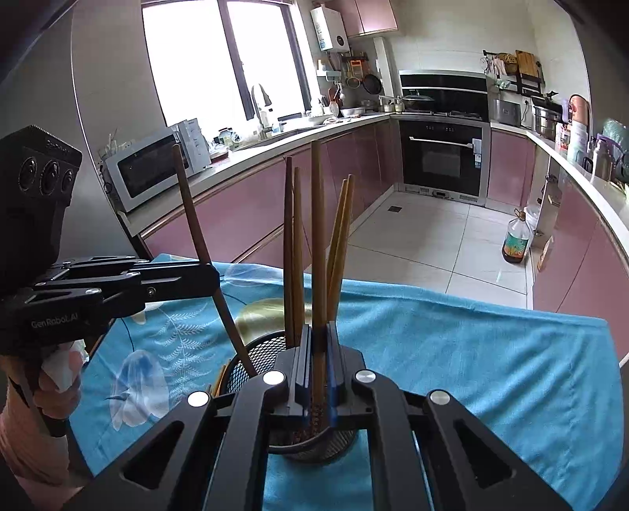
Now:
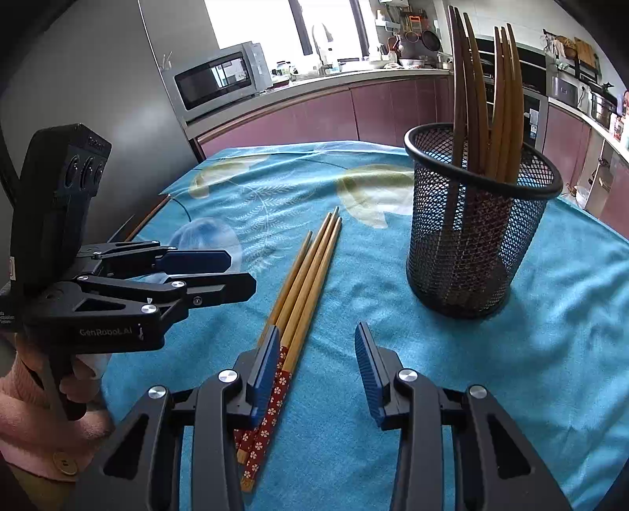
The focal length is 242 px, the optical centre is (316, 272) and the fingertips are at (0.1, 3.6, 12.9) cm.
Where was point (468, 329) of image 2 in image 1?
[310, 472]
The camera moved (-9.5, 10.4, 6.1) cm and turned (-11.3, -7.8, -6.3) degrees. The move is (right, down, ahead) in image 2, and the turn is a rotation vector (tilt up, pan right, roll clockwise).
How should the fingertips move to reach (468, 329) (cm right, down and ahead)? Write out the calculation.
Same point in image 1: (310, 472)
Lens distortion: too large to triangulate
Estimated depth ≈ 12.7 cm
Right of the camera ≈ 9.6 cm
Down from the camera ≈ 3.6 cm
Offset = (right, down, depth) − fingertips = (9.6, 3.6, 12.7) − (0.1, 3.6, 12.9) = (9.5, 0.0, -0.2) cm
Between the fingers? no
